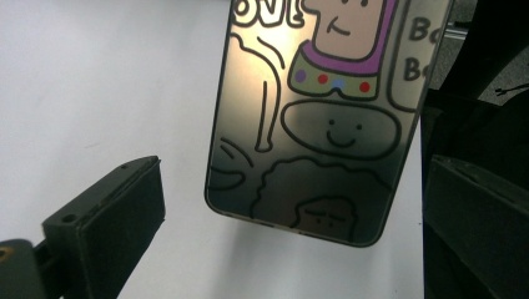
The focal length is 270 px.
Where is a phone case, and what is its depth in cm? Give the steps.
Pixel: (326, 62)
Edge pixels: (221, 80), (415, 126)
Apparent span = √((415 - 221)² + (126 - 80)²) = 199 px
Physical span ≈ 7.7 cm
Distance = focal length · physical span / apparent span = 270 · 7.7 / 199 = 10.4 cm
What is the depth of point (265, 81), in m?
0.106
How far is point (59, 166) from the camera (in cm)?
18.4
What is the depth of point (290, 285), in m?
0.154
